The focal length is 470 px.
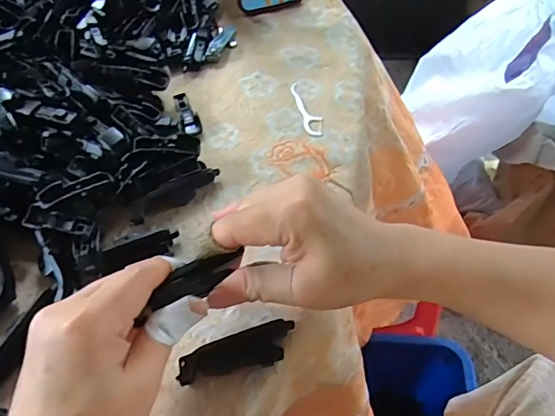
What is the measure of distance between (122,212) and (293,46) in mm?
249

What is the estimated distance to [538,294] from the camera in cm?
26.6

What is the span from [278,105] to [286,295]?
0.761ft

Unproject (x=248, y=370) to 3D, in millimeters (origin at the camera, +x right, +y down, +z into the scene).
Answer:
(-18, 99, 286)

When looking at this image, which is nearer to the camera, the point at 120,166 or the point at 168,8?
the point at 120,166

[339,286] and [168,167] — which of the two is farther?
[168,167]

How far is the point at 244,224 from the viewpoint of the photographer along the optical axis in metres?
0.247

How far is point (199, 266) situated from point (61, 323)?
77 millimetres

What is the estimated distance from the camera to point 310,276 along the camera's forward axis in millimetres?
239

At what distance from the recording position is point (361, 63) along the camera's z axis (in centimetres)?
46.5

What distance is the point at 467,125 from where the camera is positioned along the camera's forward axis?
0.812 m

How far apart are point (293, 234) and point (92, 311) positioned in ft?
0.331

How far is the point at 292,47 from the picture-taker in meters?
0.478

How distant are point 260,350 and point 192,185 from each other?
0.455ft

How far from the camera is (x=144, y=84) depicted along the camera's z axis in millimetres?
418

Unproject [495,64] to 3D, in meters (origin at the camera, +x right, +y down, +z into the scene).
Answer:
(0.357, -0.235, 0.765)

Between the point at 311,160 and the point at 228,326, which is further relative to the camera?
the point at 311,160

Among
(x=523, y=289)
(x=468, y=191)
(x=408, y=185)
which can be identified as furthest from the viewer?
(x=468, y=191)

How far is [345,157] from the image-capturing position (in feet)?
1.268

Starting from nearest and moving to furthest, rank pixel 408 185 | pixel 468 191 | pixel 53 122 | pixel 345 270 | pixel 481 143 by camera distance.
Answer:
pixel 345 270 → pixel 53 122 → pixel 408 185 → pixel 481 143 → pixel 468 191

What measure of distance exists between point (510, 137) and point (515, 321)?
2.083 ft

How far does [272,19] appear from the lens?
0.510 m

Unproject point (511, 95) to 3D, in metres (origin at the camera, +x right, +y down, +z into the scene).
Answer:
(0.348, -0.168, 0.695)
